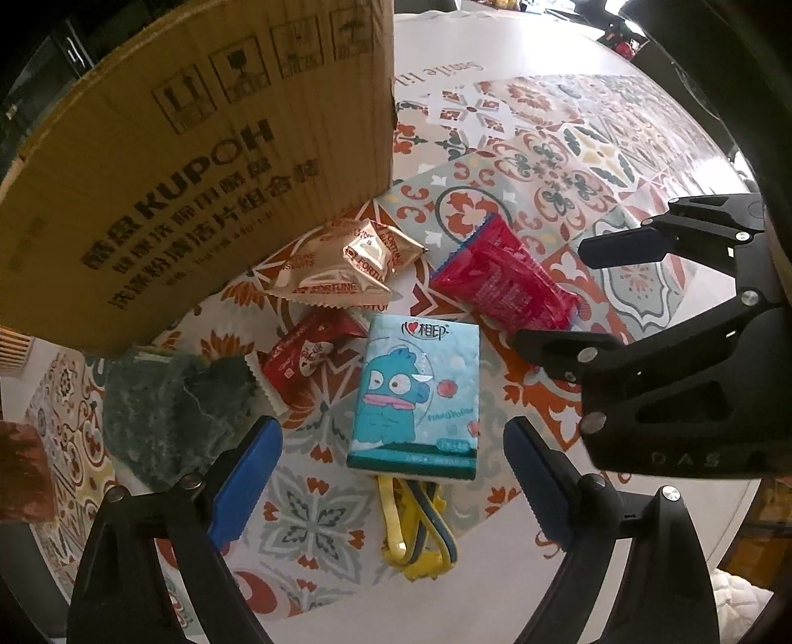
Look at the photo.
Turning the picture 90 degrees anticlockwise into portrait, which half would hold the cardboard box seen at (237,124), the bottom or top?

Bottom

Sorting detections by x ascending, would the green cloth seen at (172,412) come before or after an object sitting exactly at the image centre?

Before

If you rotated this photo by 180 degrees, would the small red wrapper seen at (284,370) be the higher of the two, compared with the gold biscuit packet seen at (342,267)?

Yes

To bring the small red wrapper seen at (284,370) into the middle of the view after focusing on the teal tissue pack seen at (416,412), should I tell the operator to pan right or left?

Left

